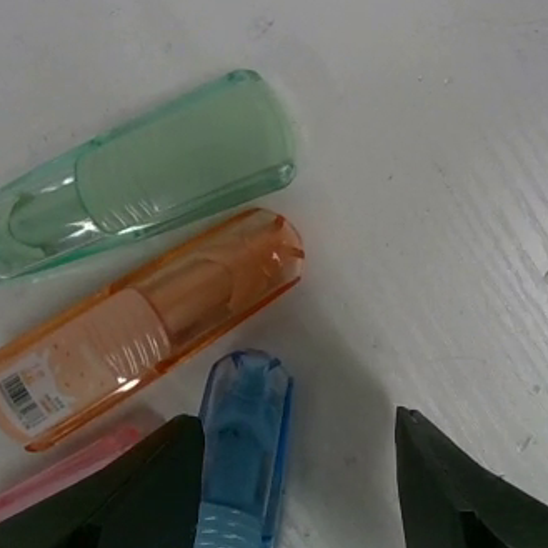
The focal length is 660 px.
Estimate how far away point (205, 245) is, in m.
0.151
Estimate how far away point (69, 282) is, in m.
0.163
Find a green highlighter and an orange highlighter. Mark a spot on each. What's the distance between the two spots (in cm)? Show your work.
Green highlighter: pixel (215, 149), depth ≈ 14.2 cm
Orange highlighter: pixel (54, 378), depth ≈ 15.2 cm
Difference in the image plane ≈ 6.4 cm
Depth difference = 15.2 - 14.2 = 1.0 cm
Total distance = sqrt(difference in the image plane^2 + depth difference^2) = sqrt(6.4^2 + 1.0^2) = 6.5 cm
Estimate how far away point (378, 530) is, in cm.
16.6
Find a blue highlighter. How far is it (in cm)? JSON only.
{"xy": [245, 407], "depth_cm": 15.3}
